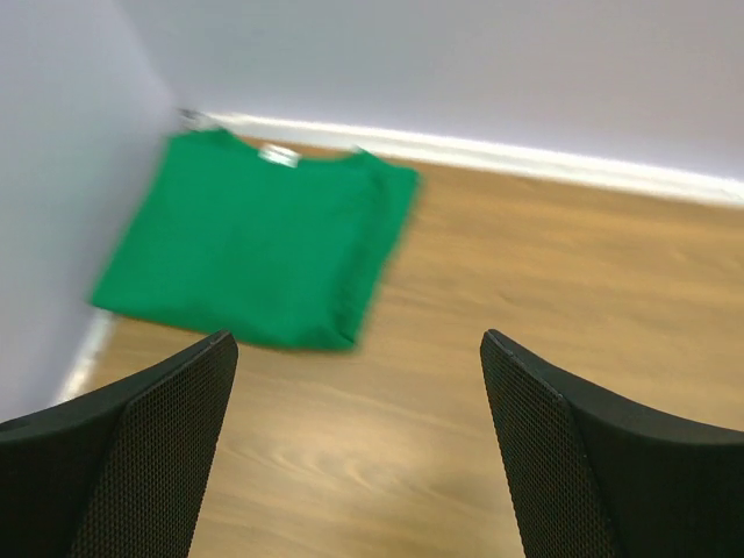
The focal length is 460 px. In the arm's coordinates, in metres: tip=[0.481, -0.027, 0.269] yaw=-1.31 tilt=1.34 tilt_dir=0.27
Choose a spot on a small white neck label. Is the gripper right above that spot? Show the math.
Small white neck label: pixel (274, 154)
Going straight down, the gripper lands at: (379, 444)
Error right in the image ≈ -0.109 m
Error up in the image ≈ 0.292 m
Image right, in the arm's axes = (cos(yaw), sin(yaw)) = (cos(-1.31), sin(-1.31)) = (0.258, -0.966)
Image up, in the arm's axes = (-sin(yaw), cos(yaw)) = (0.966, 0.258)
Move = error right · image right + error up · image up = -0.109 · (0.258, -0.966) + 0.292 · (0.966, 0.258) = (0.254, 0.181) m
Target = tip + move = (0.481, -0.027) + (0.254, 0.181) = (0.735, 0.154) m
Length of the move = √(0.254² + 0.181²) = 0.312 m
Lined up (within 0.02 m)? 0.312 ≥ 0.02, so no
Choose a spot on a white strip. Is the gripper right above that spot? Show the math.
White strip: pixel (541, 163)
Going straight down, the gripper lands at: (379, 444)
Error right in the image ≈ 0.169 m
Error up in the image ≈ 0.272 m
Image right, in the arm's axes = (cos(yaw), sin(yaw)) = (cos(-1.31), sin(-1.31)) = (0.258, -0.966)
Image up, in the arm's axes = (-sin(yaw), cos(yaw)) = (0.966, 0.258)
Move = error right · image right + error up · image up = 0.169 · (0.258, -0.966) + 0.272 · (0.966, 0.258) = (0.306, -0.093) m
Target = tip + move = (0.481, -0.027) + (0.306, -0.093) = (0.787, -0.120) m
Length of the move = √(0.306² + (-0.093)²) = 0.320 m
Lined up (within 0.02 m)? 0.320 ≥ 0.02, so no
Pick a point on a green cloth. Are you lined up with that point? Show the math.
Green cloth: pixel (259, 249)
Going straight down, the gripper lands at: (379, 444)
Error right in the image ≈ -0.110 m
Error up in the image ≈ 0.170 m
Image right, in the arm's axes = (cos(yaw), sin(yaw)) = (cos(-1.31), sin(-1.31)) = (0.258, -0.966)
Image up, in the arm's axes = (-sin(yaw), cos(yaw)) = (0.966, 0.258)
Move = error right · image right + error up · image up = -0.110 · (0.258, -0.966) + 0.170 · (0.966, 0.258) = (0.136, 0.150) m
Target = tip + move = (0.481, -0.027) + (0.136, 0.150) = (0.617, 0.123) m
Length of the move = √(0.136² + 0.150²) = 0.202 m
Lined up (within 0.02 m)? 0.202 ≥ 0.02, so no
